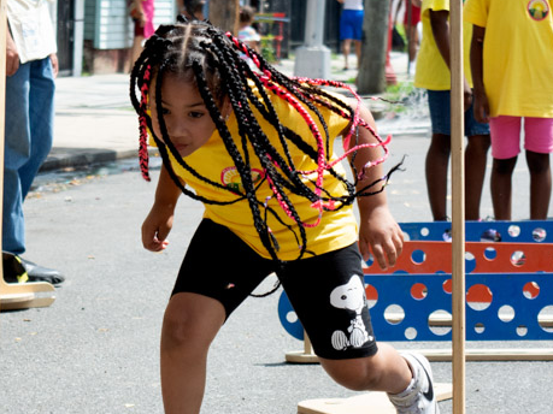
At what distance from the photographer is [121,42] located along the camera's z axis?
25.2m

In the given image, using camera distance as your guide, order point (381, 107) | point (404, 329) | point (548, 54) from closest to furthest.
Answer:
point (404, 329)
point (548, 54)
point (381, 107)

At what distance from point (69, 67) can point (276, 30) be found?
38.7 ft

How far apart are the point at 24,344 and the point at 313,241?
101 inches

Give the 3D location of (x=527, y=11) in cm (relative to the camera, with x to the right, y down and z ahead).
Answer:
(130, -102, 777)

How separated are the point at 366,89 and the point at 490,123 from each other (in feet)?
42.3

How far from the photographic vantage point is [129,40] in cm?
2553

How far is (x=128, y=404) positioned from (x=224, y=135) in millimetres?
1813

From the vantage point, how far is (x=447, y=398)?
5292 mm

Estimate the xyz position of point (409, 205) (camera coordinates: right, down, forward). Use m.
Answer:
(0.89, -0.01, 10.07)

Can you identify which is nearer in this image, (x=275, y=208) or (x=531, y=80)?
(x=275, y=208)

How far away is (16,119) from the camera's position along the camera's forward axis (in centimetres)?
670

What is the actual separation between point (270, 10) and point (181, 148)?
32457 millimetres

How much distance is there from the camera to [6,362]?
5.72 m

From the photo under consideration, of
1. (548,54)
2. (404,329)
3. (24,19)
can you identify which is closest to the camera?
(404,329)

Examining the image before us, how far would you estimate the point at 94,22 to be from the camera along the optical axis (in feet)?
79.1

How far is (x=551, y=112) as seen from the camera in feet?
25.9

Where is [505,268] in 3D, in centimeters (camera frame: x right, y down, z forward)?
(95, 26, 625)

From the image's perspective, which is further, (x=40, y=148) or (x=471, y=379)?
(x=40, y=148)

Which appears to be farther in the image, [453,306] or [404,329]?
[404,329]

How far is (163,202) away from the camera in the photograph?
3.87 m

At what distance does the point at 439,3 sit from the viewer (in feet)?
25.4

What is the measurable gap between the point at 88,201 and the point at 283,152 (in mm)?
6947
